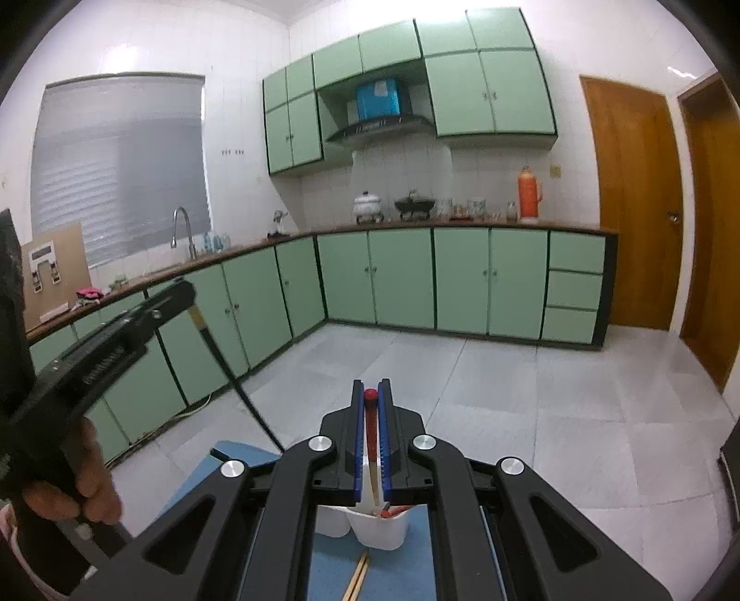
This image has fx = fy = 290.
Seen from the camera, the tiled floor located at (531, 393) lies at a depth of 1220 mm.
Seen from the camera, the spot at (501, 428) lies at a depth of 1052 mm.
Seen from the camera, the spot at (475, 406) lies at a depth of 1219 mm.
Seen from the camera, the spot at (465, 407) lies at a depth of 1226 mm.
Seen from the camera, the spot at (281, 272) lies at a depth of 1860 mm.
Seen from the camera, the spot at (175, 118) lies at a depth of 1321 mm.
